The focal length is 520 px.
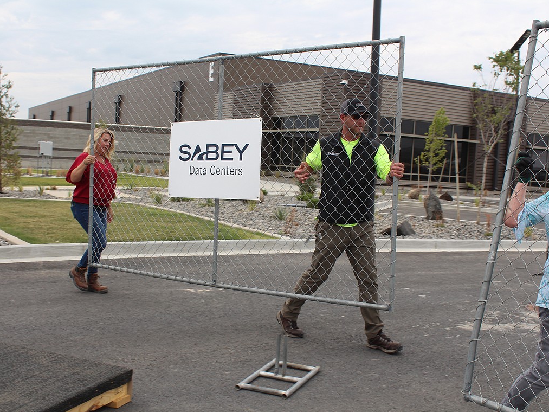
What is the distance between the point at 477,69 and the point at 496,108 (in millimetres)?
2495

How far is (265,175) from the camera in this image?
19.8 ft

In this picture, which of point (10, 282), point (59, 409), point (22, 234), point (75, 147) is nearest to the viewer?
point (59, 409)

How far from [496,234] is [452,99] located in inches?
1214

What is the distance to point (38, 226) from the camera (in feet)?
32.7

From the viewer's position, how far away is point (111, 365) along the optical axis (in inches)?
138

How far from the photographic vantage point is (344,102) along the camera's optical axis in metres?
4.60

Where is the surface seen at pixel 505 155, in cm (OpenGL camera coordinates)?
(1507, 330, -3393)

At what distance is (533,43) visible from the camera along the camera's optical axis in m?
3.03

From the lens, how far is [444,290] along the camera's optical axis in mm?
7078

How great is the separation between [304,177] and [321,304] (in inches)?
87.6

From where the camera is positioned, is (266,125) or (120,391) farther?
(266,125)

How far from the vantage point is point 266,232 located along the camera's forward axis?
437 inches

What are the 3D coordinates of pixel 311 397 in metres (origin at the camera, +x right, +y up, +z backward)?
(0.26, -1.35, -3.67)

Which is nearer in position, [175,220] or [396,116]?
[396,116]

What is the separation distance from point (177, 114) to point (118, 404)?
4772 millimetres

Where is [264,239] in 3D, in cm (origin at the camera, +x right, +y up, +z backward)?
(-19, -65, -1007)

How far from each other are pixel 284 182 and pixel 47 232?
549cm

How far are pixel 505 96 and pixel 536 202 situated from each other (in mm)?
25215

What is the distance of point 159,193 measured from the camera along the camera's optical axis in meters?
15.6

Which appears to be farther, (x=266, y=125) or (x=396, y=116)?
(x=266, y=125)

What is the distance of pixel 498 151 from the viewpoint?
31.7 m

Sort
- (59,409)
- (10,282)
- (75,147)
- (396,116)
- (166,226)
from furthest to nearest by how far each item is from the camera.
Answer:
(75,147) > (166,226) > (10,282) > (396,116) > (59,409)
